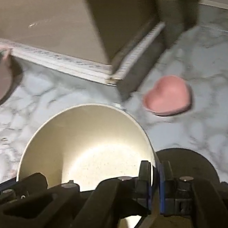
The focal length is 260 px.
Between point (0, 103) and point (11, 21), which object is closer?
point (11, 21)

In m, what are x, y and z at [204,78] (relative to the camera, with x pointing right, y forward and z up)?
(0.151, 0.414, 0.059)

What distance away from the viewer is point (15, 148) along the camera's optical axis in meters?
0.439

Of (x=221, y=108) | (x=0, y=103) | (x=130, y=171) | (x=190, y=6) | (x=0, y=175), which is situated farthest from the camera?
(x=0, y=103)

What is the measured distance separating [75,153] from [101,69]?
22.1cm

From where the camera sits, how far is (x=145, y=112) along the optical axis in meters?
0.408

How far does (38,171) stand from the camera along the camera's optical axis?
0.186 metres

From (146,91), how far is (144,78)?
29 millimetres

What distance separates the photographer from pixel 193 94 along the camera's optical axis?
401mm

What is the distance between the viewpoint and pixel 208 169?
323 mm

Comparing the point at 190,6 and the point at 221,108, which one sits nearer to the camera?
the point at 221,108

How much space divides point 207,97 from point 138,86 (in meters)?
0.119

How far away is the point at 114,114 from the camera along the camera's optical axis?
0.177 meters

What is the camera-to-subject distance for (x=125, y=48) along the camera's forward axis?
0.396 meters

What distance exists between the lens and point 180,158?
0.343 m

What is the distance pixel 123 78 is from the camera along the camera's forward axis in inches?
15.47

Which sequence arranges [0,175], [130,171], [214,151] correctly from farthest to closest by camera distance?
[0,175], [214,151], [130,171]

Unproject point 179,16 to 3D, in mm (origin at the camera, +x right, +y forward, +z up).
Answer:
(124, 468, 190)

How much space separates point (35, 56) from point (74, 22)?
0.179m

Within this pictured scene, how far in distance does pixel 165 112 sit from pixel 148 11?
177 millimetres

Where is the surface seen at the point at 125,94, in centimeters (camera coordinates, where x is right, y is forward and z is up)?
(1.9, 41.7, 3.1)

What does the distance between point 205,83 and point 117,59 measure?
0.151 m
